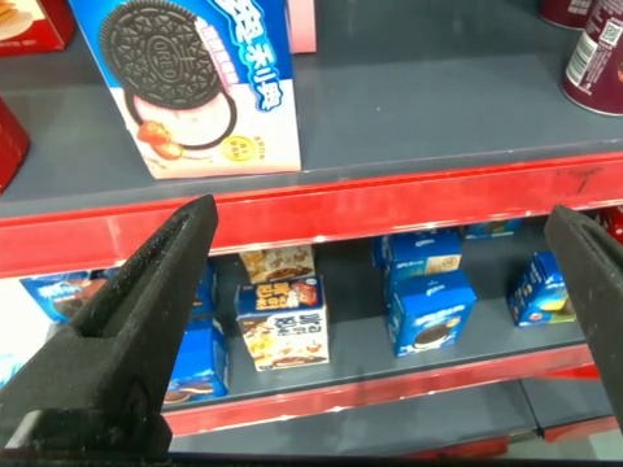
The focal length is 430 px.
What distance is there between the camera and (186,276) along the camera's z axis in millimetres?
105

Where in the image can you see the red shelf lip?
(452, 193)

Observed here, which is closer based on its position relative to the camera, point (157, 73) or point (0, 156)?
point (157, 73)

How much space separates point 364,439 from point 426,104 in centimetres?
81.2

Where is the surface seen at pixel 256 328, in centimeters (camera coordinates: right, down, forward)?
(-6.7, 11.9, 53.3)

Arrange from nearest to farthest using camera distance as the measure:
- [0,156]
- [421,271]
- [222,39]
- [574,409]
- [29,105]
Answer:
[222,39] < [0,156] < [29,105] < [421,271] < [574,409]

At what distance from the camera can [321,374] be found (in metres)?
0.62

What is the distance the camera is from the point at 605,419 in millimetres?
921

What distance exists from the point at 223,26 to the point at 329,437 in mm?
898

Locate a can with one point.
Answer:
(621, 53)

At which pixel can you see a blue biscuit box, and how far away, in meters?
(192,78), 0.229 meters

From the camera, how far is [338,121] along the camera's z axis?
0.991 ft

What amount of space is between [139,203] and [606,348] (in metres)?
0.26

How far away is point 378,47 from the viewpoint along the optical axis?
36.2 centimetres

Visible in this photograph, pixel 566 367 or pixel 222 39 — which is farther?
pixel 566 367

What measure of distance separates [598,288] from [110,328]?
4.23 inches

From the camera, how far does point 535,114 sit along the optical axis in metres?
0.30

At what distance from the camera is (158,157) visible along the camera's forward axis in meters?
0.27

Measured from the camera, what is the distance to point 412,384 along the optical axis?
24.73 inches

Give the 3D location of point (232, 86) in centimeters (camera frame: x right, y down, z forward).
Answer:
(-4.1, -7.9, 23.3)
